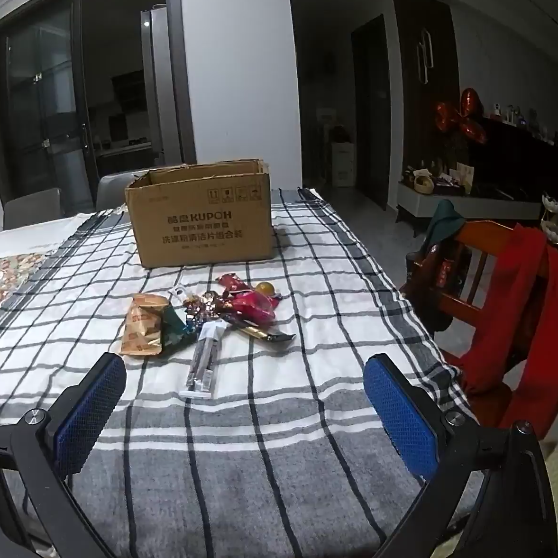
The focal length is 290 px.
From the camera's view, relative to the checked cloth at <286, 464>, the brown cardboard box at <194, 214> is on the left.
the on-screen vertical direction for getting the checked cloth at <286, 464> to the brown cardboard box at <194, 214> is up
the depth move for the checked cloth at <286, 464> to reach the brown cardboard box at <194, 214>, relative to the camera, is farther
